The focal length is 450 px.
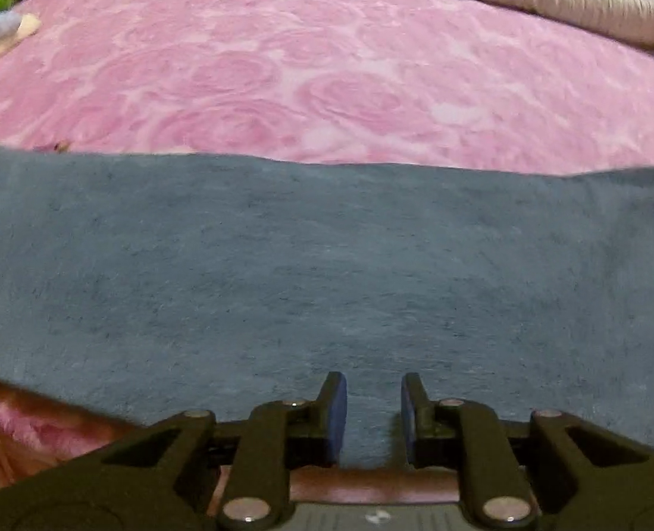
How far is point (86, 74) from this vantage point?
1.381 ft

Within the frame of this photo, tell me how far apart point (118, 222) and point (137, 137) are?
114 millimetres

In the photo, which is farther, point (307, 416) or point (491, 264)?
point (491, 264)

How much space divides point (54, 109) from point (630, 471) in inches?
18.94

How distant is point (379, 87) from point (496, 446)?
390 mm

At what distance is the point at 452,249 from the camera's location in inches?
9.60

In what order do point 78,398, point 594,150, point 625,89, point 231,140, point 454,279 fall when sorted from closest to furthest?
point 78,398 → point 454,279 → point 231,140 → point 594,150 → point 625,89

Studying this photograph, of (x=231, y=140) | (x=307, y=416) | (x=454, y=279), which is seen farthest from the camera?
(x=231, y=140)

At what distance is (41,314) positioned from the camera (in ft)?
0.65

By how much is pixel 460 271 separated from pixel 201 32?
0.47m

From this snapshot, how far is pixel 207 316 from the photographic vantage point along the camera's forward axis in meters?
0.21

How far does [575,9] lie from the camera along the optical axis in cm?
67.6

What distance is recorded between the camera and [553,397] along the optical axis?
7.24 inches

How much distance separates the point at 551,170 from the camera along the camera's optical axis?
1.076 ft

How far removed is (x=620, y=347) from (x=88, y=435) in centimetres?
26.9

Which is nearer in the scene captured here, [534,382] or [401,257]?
[534,382]

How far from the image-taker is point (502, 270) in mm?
235

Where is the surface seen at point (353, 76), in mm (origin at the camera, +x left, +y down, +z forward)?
(-23, -191, 424)

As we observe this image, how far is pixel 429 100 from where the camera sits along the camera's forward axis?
1.305 feet

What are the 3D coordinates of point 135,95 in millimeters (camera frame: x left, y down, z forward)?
(185, -160, 378)

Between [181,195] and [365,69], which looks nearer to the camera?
[181,195]

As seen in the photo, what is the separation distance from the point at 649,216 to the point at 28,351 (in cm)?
40.9

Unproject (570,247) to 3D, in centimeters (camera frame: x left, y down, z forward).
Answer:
(-15.0, -1.2, 25.0)
